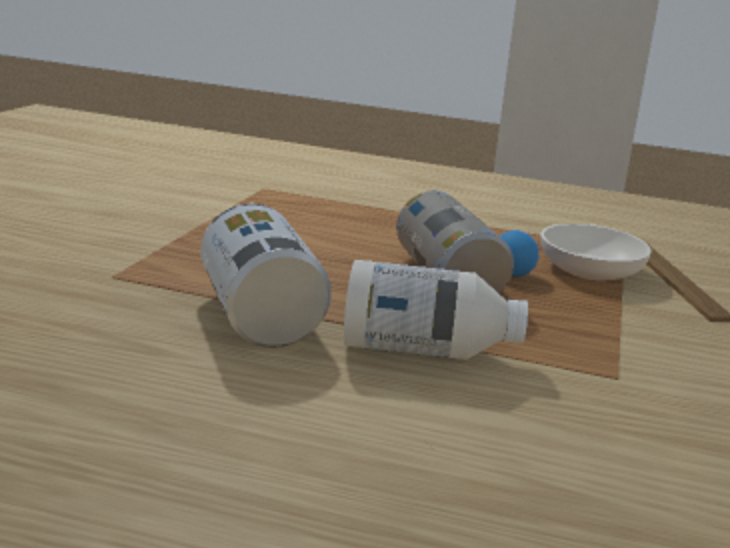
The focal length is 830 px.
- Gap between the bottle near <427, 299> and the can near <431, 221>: 4.1 centimeters
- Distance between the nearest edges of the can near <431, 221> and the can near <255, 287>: 10.1 centimeters
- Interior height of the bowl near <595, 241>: 2.5 centimeters
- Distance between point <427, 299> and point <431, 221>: 15.2 centimeters
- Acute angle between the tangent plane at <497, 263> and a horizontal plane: 90 degrees
